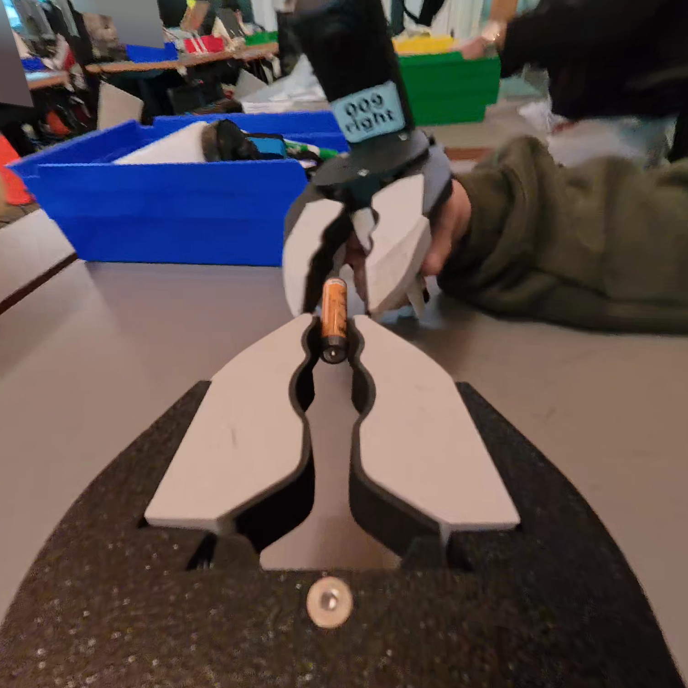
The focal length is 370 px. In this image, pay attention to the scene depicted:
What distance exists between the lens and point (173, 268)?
0.384 meters

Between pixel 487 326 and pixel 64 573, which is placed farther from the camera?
pixel 487 326

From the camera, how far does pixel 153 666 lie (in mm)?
42

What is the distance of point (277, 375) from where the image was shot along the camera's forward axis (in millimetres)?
96

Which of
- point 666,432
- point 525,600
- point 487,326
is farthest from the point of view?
point 487,326

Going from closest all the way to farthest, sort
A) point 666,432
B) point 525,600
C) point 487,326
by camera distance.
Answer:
point 525,600, point 666,432, point 487,326

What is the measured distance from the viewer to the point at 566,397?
9.21 inches

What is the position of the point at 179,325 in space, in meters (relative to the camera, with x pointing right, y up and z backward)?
(-0.140, 0.015, -0.307)

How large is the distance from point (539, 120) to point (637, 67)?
244 mm

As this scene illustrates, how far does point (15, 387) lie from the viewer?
0.260m

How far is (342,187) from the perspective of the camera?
0.729ft

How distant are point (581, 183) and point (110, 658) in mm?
338

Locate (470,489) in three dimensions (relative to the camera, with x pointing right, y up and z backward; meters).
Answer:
(0.023, -0.027, -0.068)

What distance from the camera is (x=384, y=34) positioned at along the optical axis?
194 millimetres

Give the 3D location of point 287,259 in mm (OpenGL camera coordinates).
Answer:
(-30, 44, -191)

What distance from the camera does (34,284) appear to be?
37.6 cm

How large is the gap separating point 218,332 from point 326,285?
6.88 inches

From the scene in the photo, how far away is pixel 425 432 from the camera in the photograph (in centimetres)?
8.0

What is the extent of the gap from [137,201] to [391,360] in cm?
34.1

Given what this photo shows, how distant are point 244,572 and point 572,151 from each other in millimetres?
1080

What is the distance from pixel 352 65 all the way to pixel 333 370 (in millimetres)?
181
